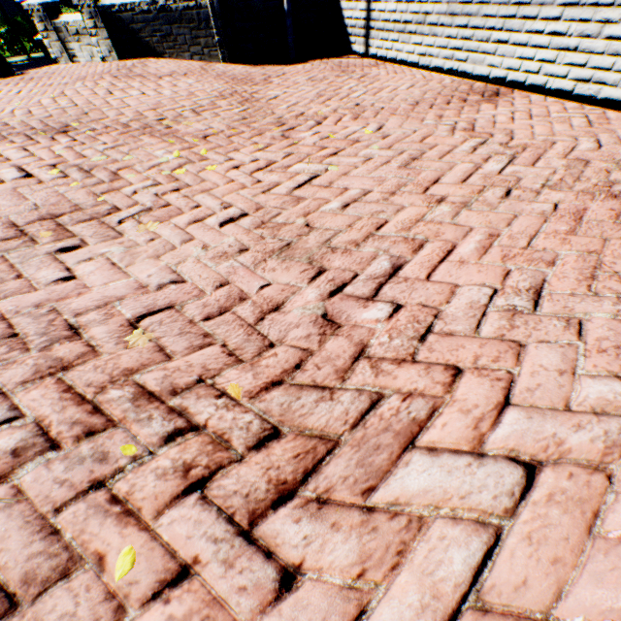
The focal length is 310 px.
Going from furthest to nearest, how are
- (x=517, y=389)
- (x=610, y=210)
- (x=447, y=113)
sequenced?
(x=447, y=113)
(x=610, y=210)
(x=517, y=389)

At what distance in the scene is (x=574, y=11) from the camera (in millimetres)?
3174

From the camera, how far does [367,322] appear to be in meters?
1.50

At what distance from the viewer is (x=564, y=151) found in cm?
266

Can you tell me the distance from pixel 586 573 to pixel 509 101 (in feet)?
14.9

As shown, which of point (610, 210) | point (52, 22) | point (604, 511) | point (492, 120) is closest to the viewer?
point (604, 511)

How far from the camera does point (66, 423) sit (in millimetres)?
1205

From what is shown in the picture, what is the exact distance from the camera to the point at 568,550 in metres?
0.90

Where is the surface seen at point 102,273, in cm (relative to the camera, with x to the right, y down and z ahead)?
(-120, -22, 179)

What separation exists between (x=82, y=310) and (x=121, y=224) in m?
0.80

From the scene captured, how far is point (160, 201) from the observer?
2.33 m

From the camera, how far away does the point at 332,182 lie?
247 centimetres

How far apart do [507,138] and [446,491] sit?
3.23 m

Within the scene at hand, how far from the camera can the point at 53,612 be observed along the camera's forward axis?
848mm

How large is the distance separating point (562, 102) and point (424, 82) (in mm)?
1731

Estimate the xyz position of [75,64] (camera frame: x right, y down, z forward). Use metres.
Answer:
(-4.73, -4.94, 6.24)

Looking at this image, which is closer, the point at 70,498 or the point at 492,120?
the point at 70,498

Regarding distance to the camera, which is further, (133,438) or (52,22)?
(52,22)

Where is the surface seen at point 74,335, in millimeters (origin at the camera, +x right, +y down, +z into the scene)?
(-1139, 119, 1497)

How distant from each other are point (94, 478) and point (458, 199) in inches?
100

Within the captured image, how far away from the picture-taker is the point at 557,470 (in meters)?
1.04

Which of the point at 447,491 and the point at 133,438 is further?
the point at 133,438

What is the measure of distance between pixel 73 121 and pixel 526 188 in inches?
185
